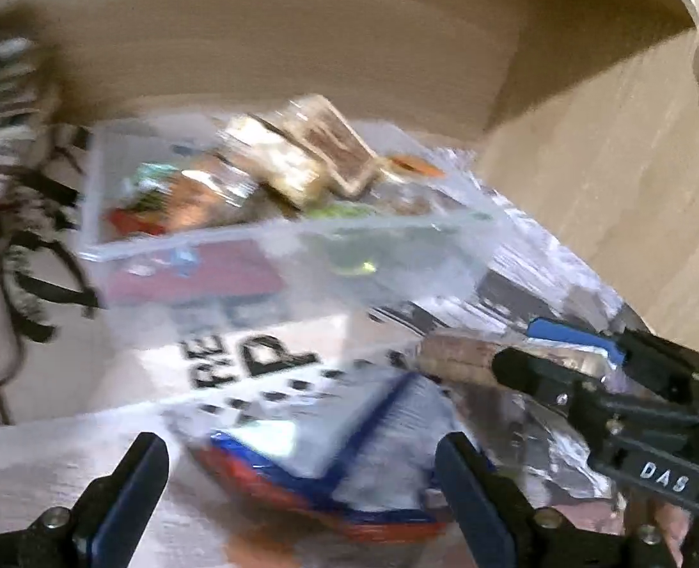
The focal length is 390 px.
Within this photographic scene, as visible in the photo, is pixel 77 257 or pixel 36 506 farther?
pixel 77 257

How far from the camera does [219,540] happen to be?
0.410ft

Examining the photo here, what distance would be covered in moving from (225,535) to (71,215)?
0.251 metres

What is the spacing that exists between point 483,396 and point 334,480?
0.137 m

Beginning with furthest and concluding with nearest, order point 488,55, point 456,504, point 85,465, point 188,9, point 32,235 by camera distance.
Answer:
1. point 488,55
2. point 188,9
3. point 32,235
4. point 85,465
5. point 456,504

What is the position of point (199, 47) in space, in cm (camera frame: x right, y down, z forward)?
(-12.5, -21.8, 28.9)

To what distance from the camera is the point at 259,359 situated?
20.3 cm

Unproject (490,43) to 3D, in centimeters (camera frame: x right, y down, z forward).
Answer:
(18.3, -30.3, 40.4)

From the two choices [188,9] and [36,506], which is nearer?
[36,506]

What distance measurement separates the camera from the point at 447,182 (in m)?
0.293

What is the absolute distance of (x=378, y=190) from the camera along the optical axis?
11.04 inches

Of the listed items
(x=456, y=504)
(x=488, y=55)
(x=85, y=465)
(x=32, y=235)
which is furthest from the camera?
(x=488, y=55)

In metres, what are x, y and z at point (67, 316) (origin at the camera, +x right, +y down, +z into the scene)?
(-0.160, 0.014, 0.182)

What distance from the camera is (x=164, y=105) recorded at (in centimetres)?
31.1

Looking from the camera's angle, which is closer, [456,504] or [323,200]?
[456,504]

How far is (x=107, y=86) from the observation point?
26.9cm

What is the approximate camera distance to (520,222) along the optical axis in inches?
18.16

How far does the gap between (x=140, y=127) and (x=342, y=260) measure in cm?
18.0

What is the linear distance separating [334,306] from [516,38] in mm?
446

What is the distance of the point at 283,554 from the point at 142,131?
0.278 metres

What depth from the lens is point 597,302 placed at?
1.215 ft

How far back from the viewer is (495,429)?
0.208 m

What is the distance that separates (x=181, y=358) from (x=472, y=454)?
0.153 meters
